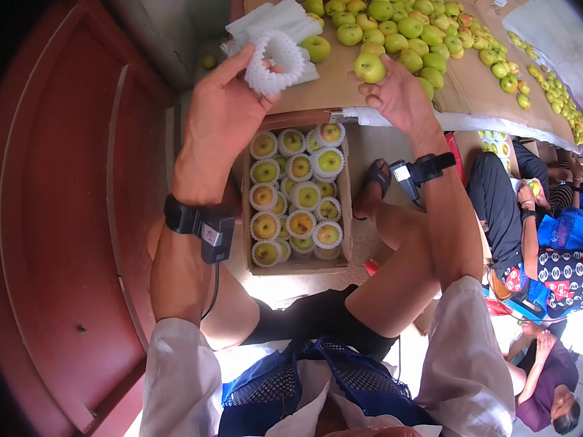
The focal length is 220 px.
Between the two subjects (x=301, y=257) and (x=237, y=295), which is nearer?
(x=237, y=295)

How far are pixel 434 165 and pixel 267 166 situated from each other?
1.400 ft

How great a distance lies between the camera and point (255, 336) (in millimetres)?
409

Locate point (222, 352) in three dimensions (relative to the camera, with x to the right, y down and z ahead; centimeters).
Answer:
(-14.1, 26.1, 36.9)

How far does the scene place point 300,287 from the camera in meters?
0.793

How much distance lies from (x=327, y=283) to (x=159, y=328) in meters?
0.653

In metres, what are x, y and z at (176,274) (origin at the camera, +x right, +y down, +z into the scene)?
(-0.141, 0.067, 0.241)

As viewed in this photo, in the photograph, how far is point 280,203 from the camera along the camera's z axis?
63.9cm

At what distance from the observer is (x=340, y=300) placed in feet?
1.751

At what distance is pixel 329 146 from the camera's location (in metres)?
0.556

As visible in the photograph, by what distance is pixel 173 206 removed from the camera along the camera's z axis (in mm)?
221

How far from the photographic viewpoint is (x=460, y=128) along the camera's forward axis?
401 millimetres

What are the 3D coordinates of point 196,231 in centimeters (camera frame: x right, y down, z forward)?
(-10.4, 1.3, 23.1)

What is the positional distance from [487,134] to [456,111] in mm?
442

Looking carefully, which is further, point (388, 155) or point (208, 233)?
point (388, 155)

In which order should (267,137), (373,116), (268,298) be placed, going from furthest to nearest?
(268,298), (267,137), (373,116)

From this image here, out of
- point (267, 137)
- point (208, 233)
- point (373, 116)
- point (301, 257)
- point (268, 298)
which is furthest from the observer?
point (268, 298)

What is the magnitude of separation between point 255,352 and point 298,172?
1.514 ft

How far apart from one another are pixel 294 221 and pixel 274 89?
418mm

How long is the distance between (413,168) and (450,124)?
248 mm

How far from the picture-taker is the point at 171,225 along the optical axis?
22.6 centimetres

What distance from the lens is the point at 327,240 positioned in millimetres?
586
